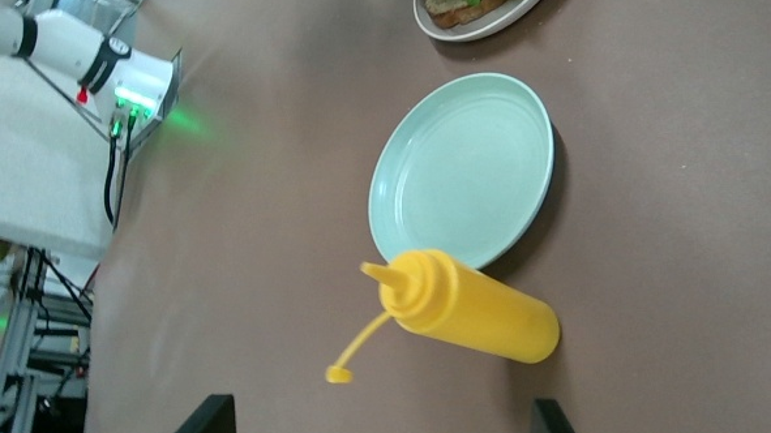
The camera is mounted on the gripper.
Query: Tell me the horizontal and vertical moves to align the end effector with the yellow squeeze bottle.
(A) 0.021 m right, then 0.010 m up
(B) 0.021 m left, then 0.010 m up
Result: A
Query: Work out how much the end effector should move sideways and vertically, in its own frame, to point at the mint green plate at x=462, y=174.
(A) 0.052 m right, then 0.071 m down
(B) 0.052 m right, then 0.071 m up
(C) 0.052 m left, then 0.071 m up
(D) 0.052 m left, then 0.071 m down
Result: B
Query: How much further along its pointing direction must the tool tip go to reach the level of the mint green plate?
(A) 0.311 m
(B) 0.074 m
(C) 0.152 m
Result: A
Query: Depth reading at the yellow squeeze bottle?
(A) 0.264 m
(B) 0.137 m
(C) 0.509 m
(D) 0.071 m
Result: A
